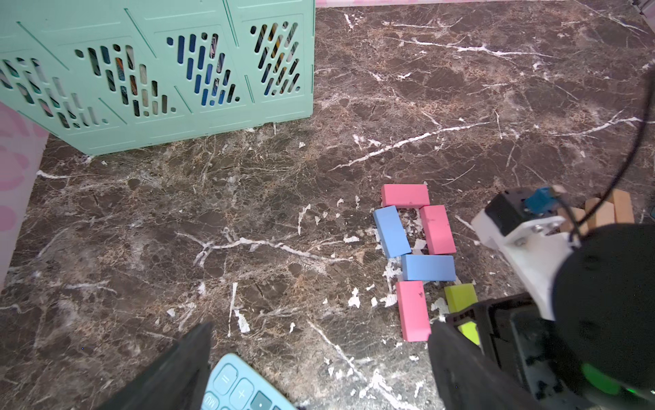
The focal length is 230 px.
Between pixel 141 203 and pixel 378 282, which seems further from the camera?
pixel 141 203

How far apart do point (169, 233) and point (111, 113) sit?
148 millimetres

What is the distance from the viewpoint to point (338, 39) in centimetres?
41.9

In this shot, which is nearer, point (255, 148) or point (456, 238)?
point (456, 238)

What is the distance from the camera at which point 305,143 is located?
347 mm

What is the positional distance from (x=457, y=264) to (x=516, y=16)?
1.651 feet

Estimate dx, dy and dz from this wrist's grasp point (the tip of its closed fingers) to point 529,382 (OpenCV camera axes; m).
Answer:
(0.137, 0.059, 0.054)

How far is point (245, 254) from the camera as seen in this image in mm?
292

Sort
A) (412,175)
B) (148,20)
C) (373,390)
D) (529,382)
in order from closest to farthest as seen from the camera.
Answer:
(529,382) < (148,20) < (373,390) < (412,175)

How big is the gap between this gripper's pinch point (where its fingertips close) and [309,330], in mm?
193

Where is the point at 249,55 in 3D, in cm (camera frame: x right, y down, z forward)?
(-7.7, -15.2, 25.0)

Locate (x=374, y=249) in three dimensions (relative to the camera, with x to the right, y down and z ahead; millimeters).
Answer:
(70, 55, 300)

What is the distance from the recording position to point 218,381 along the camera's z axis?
0.237 m

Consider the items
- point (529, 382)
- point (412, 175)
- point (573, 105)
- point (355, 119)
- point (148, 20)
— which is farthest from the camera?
point (573, 105)

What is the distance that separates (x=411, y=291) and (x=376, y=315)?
0.164 feet

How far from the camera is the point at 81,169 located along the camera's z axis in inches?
12.58

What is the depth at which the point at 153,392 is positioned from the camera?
0.062 m

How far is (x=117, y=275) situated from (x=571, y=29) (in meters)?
0.862

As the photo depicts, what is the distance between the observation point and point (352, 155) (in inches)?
13.51

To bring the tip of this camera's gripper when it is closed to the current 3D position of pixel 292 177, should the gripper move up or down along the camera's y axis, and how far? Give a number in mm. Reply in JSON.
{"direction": "up", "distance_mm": 87}

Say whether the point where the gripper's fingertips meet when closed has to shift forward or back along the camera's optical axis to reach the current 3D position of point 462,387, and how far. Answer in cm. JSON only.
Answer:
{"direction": "back", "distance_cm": 1.8}

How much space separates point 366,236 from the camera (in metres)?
0.305

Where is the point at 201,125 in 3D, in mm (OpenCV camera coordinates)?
(-166, -104, 322)

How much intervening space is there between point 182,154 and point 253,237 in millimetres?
161

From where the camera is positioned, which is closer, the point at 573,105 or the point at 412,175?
the point at 412,175

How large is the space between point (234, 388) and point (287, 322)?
7.7 cm

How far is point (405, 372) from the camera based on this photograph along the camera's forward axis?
0.258m
